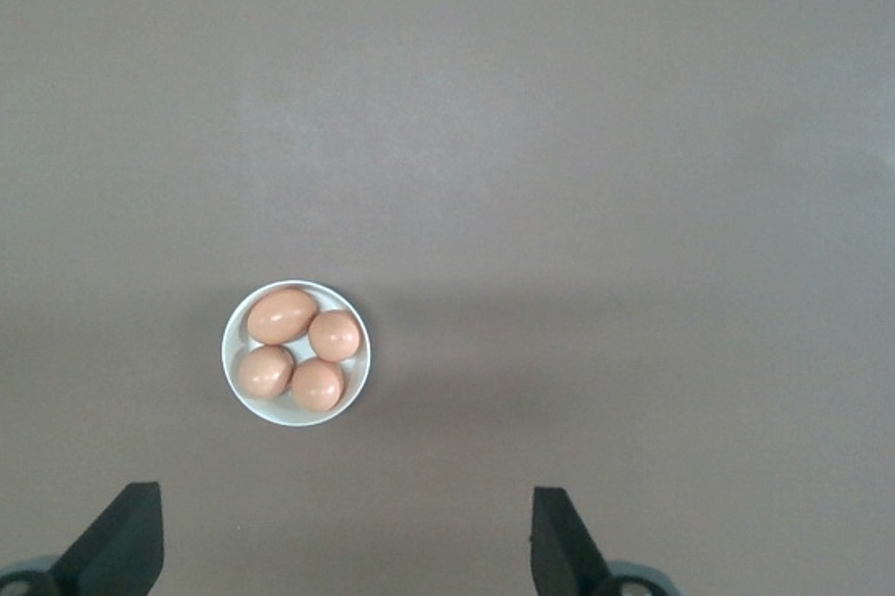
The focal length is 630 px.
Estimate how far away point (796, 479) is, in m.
0.555
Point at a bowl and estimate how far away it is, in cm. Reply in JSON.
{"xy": [281, 411], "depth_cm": 51.2}
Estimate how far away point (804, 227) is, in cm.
53.4
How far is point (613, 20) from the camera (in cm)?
52.0
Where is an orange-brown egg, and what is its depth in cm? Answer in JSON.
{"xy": [335, 337], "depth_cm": 49.8}
